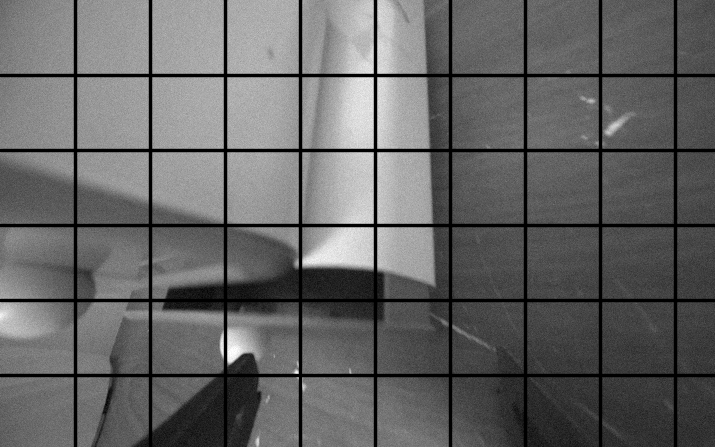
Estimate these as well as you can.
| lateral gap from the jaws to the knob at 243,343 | Left 68 millimetres |
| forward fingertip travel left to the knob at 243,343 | 30 millimetres |
